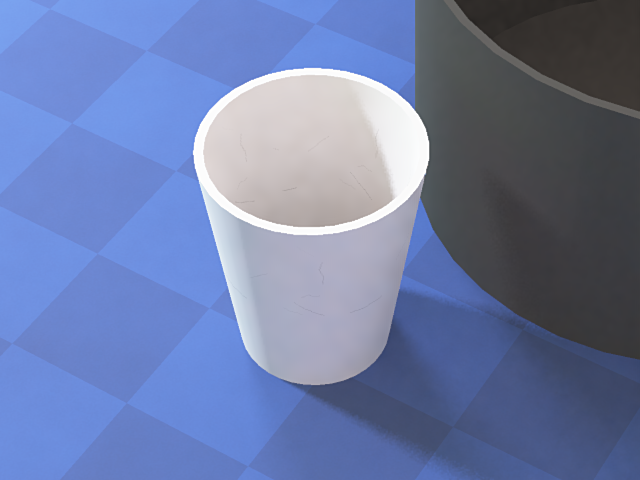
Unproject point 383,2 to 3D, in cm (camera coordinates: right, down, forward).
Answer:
(2.6, -9.9, 76.7)

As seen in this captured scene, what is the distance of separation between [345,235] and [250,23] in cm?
21.9

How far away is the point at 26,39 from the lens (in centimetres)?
75.4

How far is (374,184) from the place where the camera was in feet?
2.055

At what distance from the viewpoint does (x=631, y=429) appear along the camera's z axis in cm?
61.8

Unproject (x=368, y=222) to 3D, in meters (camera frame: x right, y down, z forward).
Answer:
(0.015, -0.005, 0.563)

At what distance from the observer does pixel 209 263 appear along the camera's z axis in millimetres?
670

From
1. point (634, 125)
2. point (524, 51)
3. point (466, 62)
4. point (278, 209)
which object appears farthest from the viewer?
point (524, 51)

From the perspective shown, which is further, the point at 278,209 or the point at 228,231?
the point at 278,209

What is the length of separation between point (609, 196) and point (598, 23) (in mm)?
184

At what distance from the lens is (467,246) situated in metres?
0.655

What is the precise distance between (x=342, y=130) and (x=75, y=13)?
0.623ft

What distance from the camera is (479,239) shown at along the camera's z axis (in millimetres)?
644

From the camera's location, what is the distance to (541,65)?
28.90 inches

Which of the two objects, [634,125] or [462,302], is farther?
[462,302]

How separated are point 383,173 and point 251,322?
0.067m

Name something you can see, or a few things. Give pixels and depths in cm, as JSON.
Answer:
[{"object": "cup", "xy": [312, 179], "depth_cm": 63.6}]

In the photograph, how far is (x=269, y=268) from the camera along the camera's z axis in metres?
0.579
